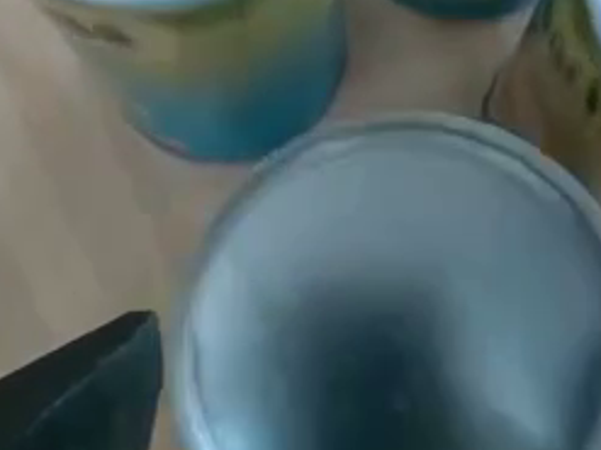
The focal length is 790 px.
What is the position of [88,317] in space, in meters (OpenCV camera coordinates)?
(-0.056, 0.025, 0.215)

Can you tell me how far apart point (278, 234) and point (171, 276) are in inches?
4.13

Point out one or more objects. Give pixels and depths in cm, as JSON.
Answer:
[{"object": "silvery-topped round tin can", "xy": [402, 358], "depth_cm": 11.3}]

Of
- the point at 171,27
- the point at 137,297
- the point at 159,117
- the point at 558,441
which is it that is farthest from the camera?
the point at 137,297

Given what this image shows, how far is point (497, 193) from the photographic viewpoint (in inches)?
4.44

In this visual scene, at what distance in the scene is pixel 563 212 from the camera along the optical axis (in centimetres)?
11.1

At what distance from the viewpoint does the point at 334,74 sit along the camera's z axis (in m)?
0.204

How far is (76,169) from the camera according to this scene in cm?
22.2

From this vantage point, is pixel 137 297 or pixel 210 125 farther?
pixel 137 297

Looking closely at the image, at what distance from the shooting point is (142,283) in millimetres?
215

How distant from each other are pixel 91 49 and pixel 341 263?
0.225 ft

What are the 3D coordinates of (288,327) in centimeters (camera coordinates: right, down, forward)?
(-0.1, 1.5, 11.5)

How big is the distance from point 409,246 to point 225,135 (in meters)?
0.088

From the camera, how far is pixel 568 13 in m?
0.130

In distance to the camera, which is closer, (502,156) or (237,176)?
(502,156)

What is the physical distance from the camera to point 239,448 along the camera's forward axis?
11.4 centimetres

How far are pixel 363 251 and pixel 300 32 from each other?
61 millimetres

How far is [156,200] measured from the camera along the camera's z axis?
21.9 centimetres
